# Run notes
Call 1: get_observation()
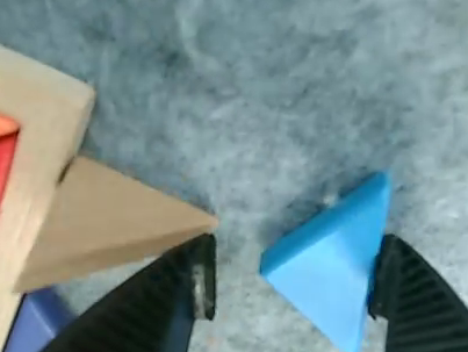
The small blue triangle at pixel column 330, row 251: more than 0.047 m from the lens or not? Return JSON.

{"estimate": true}

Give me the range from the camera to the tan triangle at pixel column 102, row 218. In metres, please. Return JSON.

{"estimate_m": 0.109}

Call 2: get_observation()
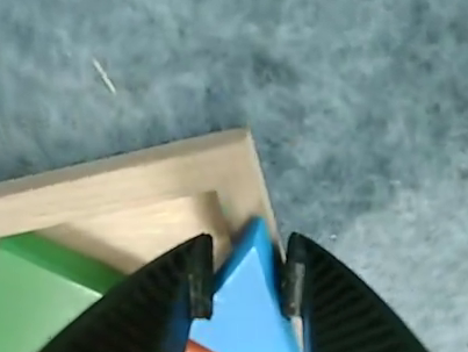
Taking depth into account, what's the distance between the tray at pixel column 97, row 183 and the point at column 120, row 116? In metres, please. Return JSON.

{"estimate_m": 0.015}

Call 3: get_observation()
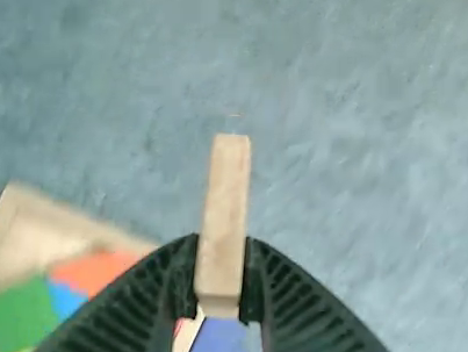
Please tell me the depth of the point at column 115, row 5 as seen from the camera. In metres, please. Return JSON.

{"estimate_m": 0.279}

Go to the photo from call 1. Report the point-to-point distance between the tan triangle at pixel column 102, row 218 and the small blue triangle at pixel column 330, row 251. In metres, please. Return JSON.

{"estimate_m": 0.048}

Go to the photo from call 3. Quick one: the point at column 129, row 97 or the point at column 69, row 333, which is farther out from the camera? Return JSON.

{"estimate": "point at column 129, row 97"}

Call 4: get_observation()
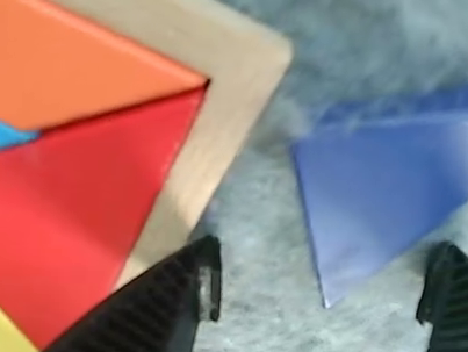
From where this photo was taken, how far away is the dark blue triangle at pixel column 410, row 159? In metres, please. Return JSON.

{"estimate_m": 0.092}

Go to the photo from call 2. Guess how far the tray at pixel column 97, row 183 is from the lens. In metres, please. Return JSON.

{"estimate_m": 0.113}

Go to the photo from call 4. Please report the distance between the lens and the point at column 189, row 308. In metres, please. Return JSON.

{"estimate_m": 0.106}

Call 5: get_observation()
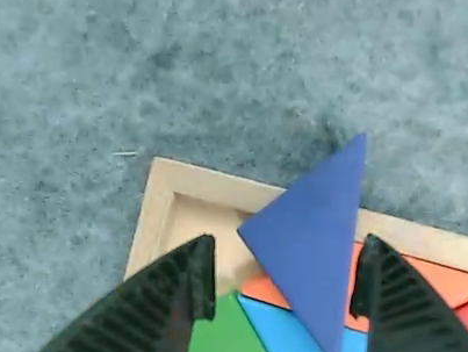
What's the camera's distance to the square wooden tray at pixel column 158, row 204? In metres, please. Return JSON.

{"estimate_m": 0.172}

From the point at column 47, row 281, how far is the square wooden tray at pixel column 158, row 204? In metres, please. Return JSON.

{"estimate_m": 0.051}

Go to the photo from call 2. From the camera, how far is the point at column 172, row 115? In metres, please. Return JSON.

{"estimate_m": 0.115}

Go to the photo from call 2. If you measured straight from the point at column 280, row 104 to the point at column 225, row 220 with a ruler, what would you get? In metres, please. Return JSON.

{"estimate_m": 0.028}

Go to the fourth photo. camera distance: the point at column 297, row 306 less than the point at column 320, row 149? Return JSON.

{"estimate": false}

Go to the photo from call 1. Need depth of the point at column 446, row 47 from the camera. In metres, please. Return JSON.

{"estimate_m": 0.095}

